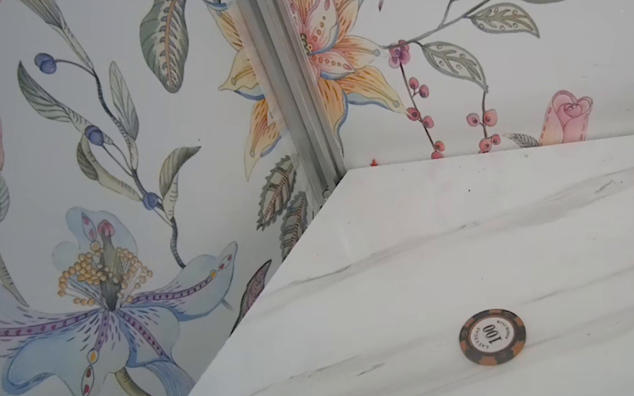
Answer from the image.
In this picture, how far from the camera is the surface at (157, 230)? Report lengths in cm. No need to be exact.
around 43 cm
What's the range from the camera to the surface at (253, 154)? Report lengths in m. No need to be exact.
around 0.52 m
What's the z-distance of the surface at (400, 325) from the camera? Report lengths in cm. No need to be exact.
around 30 cm
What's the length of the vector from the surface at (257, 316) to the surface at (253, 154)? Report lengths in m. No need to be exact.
around 0.19 m
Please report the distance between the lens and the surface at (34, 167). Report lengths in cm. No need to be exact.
around 36 cm
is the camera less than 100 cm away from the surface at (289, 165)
yes
